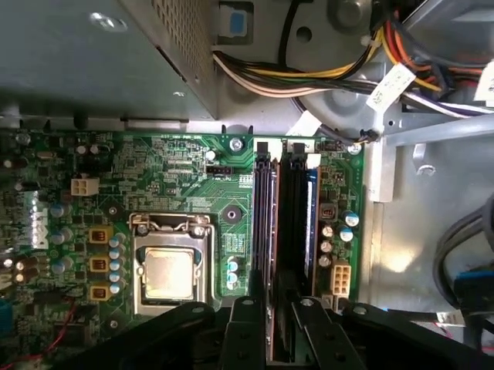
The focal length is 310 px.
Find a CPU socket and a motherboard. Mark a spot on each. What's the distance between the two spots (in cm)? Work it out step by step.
CPU socket: at (172, 243), depth ≈ 18.8 cm
Motherboard: at (126, 227), depth ≈ 19.2 cm
Offset in the image plane ≈ 3.2 cm
Depth offset = 19.2 - 18.8 = 0.4 cm
Straight-line distance = sqrt(offset in the image plane^2 + depth offset^2) = sqrt(3.2^2 + 0.4^2) = 3.2 cm
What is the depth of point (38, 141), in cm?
18.9
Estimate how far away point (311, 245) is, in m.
0.166
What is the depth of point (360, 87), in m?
0.180
